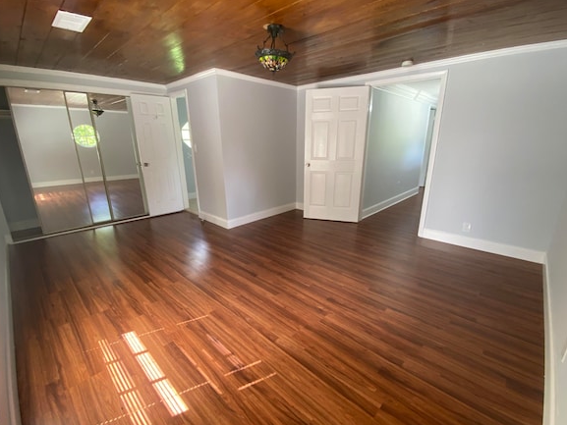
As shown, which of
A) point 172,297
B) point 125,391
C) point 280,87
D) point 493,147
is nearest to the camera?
point 125,391

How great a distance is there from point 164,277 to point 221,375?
4.90ft

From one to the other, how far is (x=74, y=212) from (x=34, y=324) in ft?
11.4

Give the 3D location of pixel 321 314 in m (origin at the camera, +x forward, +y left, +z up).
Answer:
(2.16, -0.33, -0.87)

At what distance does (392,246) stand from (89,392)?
3327 millimetres

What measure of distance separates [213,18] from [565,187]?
387 centimetres

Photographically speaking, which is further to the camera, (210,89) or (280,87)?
(280,87)

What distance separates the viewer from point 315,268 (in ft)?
9.59

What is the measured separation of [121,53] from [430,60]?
3759mm

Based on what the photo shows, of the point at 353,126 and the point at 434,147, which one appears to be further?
the point at 353,126

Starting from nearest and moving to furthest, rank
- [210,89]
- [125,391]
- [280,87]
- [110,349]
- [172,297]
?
1. [125,391]
2. [110,349]
3. [172,297]
4. [210,89]
5. [280,87]

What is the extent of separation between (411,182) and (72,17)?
252 inches

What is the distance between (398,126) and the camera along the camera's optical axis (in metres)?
5.12

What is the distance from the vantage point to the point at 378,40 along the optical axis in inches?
101

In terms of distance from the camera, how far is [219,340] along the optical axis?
74.9 inches

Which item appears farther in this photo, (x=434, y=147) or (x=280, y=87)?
(x=280, y=87)

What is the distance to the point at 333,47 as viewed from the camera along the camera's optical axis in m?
2.76

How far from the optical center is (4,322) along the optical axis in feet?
5.99

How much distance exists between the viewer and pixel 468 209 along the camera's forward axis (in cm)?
332

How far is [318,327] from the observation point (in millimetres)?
2013

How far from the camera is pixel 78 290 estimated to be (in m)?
2.54

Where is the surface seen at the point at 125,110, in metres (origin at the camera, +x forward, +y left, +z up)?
(5.32, 3.26, 2.11)

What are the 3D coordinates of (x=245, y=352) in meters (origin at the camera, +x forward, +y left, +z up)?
(1.79, 0.27, -0.98)
